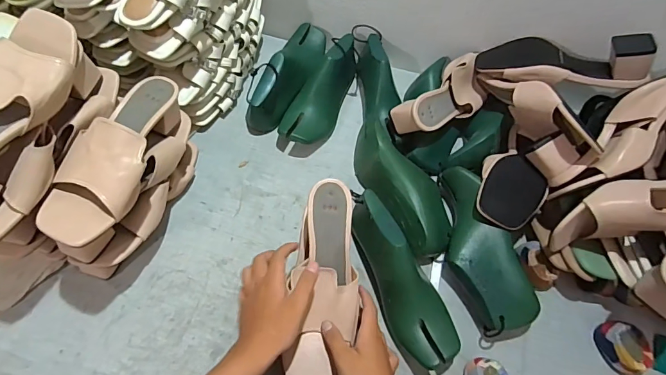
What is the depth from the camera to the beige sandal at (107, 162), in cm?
48.4
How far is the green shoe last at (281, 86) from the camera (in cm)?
72.5
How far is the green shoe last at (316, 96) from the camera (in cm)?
70.4
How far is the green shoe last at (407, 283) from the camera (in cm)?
54.6
